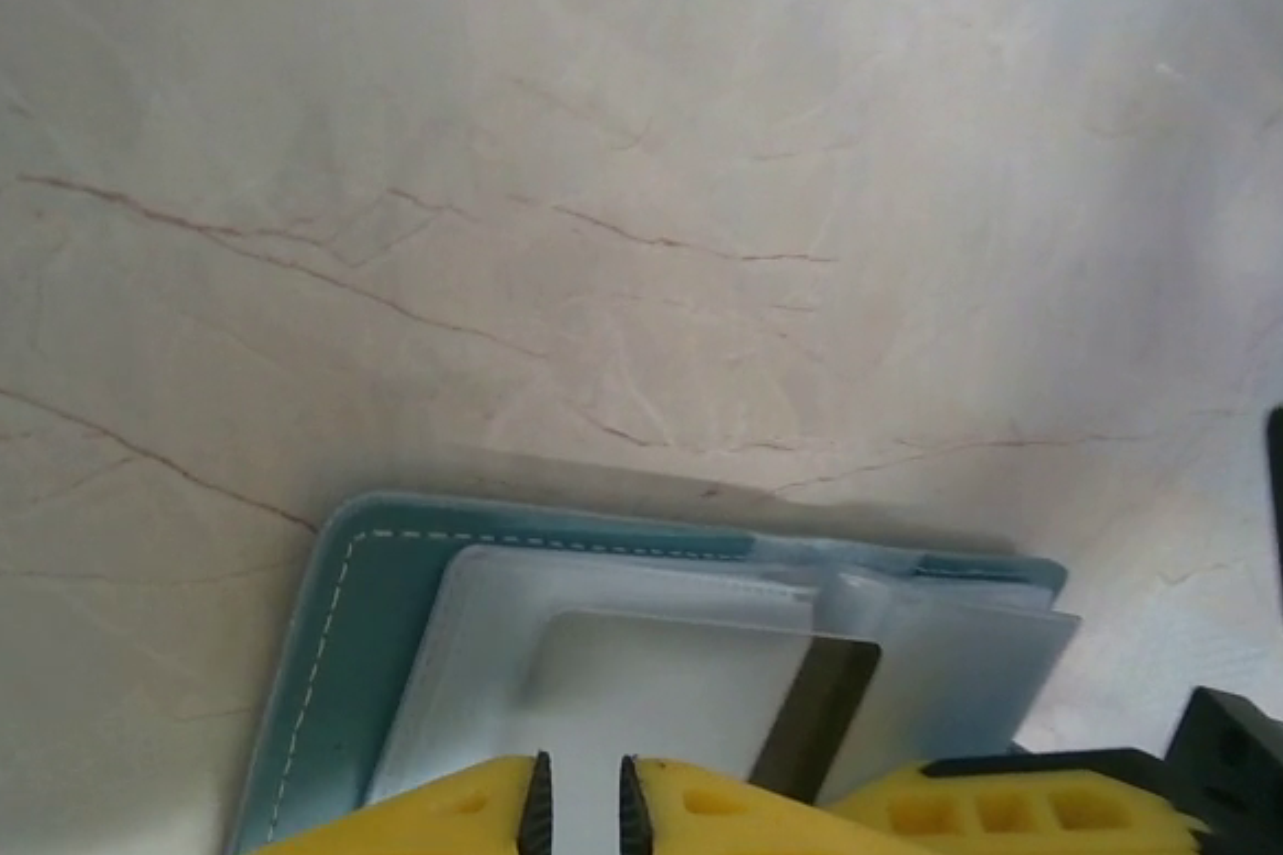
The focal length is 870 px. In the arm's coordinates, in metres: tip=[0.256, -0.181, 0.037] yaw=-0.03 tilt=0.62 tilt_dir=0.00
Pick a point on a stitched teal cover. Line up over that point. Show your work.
Stitched teal cover: pixel (381, 559)
Spot straight below the gripper: (520, 731)
Gap right in the picture ≈ -0.014 m
Gap up in the picture ≈ 0.027 m
Picture right, in the arm's axes = (cos(yaw), sin(yaw)) = (cos(-0.03), sin(-0.03)) = (1.000, -0.030)
Picture up, in the arm's axes = (-sin(yaw), cos(yaw)) = (0.030, 1.000)
Move = gap right × picture right + gap up × picture up = -0.014 × (1.000, -0.030) + 0.027 × (0.030, 1.000) = (-0.013, 0.027) m
Goal = tip + move = (0.256, -0.181) + (-0.013, 0.027) = (0.243, -0.154) m
Length of the move = √((-0.013)² + 0.027²) = 0.030 m
Already lined up (within 0.02 m)? 0.030 ≥ 0.02, so no
